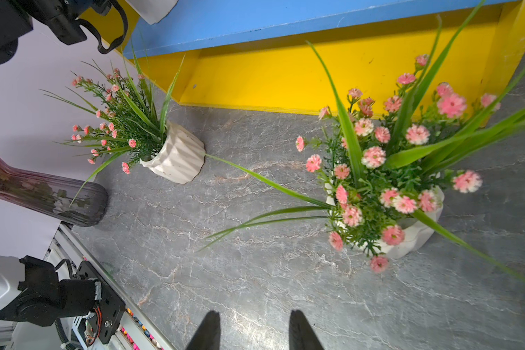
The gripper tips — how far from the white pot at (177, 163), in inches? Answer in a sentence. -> Measured from the fingertips, the white pot at (177, 163) is 13 in away.
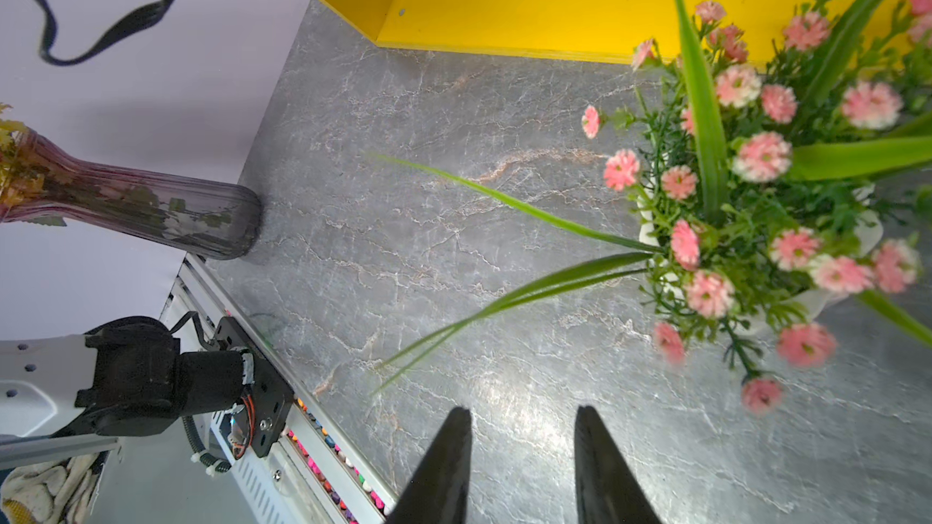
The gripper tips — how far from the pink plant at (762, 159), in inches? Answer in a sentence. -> Measured from the fingertips, the pink plant at (762, 159) is 3 in away.
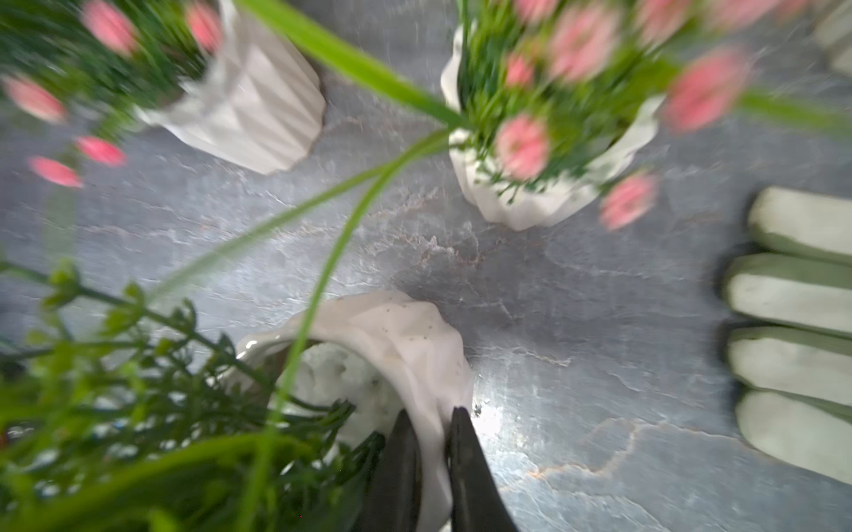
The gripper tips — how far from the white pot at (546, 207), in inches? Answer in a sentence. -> Measured from the fingertips, the white pot at (546, 207) is 4 in away.
